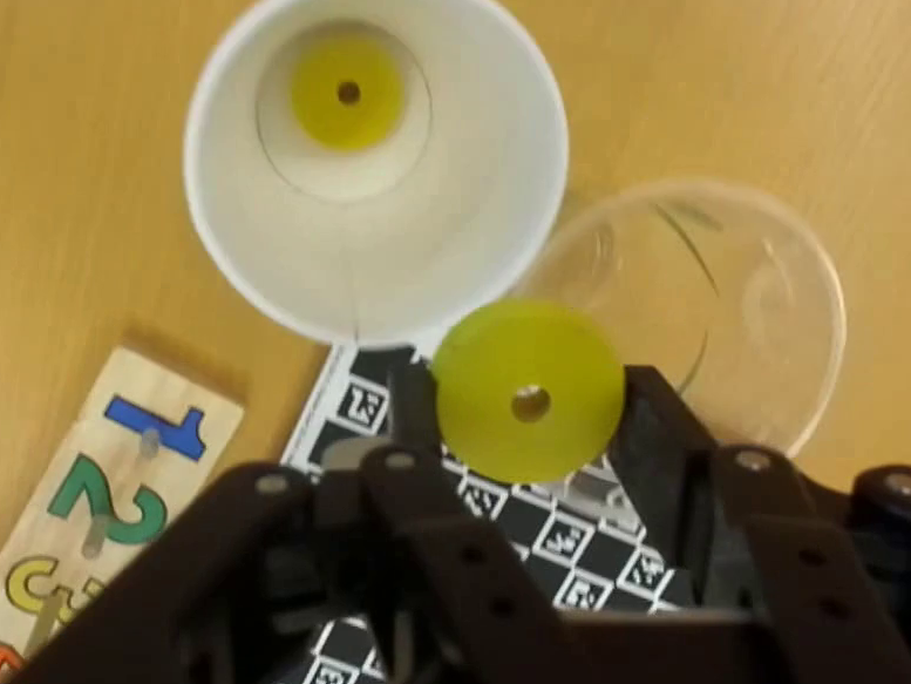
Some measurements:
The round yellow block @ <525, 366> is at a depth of 15.7 centimeters.
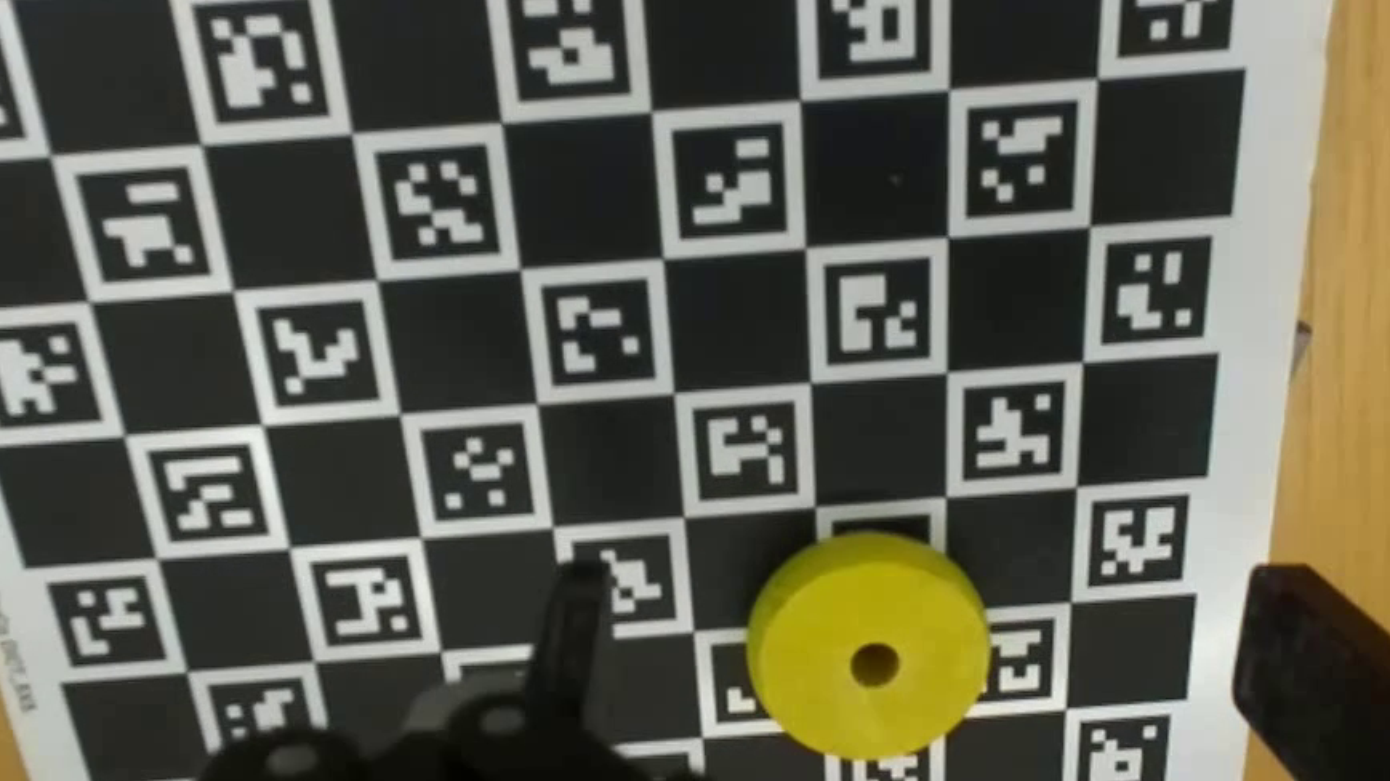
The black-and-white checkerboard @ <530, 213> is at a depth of 16.1 centimeters.
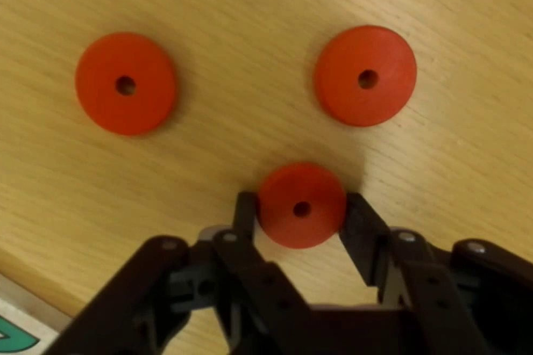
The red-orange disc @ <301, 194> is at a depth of 15.9 centimeters.
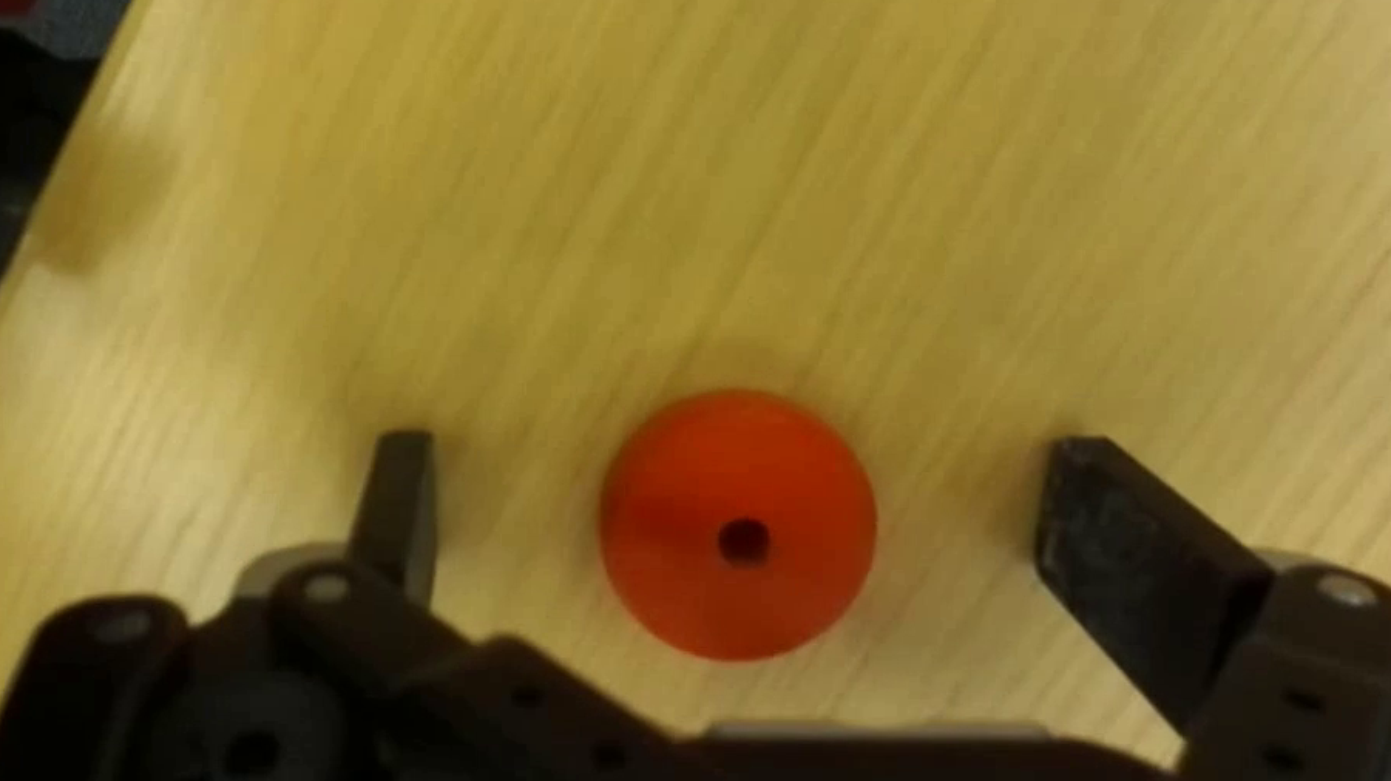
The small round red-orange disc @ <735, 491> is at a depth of 14.9 centimeters.
